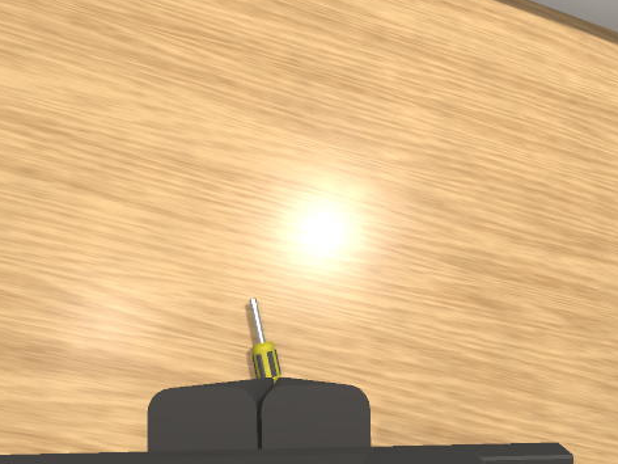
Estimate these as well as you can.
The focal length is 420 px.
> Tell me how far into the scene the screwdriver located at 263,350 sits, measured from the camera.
The screwdriver located at 263,350 appears at a camera distance of 16.9 in.
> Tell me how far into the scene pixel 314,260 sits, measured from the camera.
Pixel 314,260 appears at a camera distance of 19.5 in.
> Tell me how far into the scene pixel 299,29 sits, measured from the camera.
Pixel 299,29 appears at a camera distance of 22.9 in.
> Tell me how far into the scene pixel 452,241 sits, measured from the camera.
Pixel 452,241 appears at a camera distance of 21.3 in.
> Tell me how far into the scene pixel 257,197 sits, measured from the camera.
Pixel 257,197 appears at a camera distance of 19.7 in.
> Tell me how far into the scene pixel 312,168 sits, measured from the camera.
Pixel 312,168 appears at a camera distance of 20.7 in.
